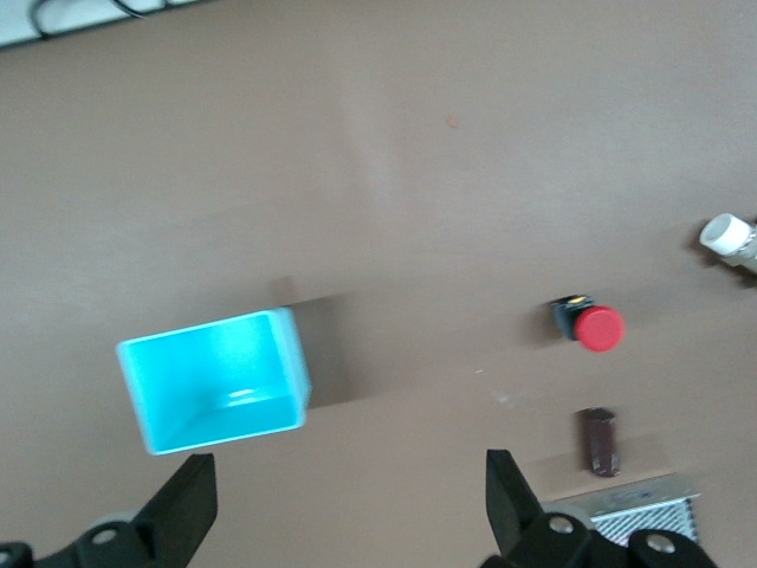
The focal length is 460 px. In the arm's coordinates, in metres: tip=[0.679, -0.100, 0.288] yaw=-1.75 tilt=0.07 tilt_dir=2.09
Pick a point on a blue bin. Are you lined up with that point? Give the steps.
Blue bin: at (213, 379)
Going straight down, the gripper lands at: (388, 311)
Gap right in the picture ~ -0.183 m
Gap up in the picture ~ -0.069 m
Picture right, in the arm's axes = (cos(yaw), sin(yaw)) = (cos(-1.75), sin(-1.75)) = (-0.178, -0.984)
Picture up, in the arm's axes = (-sin(yaw), cos(yaw)) = (0.984, -0.178)
Move = gap right * picture right + gap up * picture up = -0.183 * (-0.178, -0.984) + (-0.069) * (0.984, -0.178) = (-0.035, 0.192) m
Target = tip + move = (0.679, -0.100) + (-0.035, 0.192) = (0.644, 0.092) m
Distance to move = sqrt((-0.035)**2 + 0.192**2) = 0.195 m
Lined up (within 0.02 m)? 0.195 >= 0.02, so no
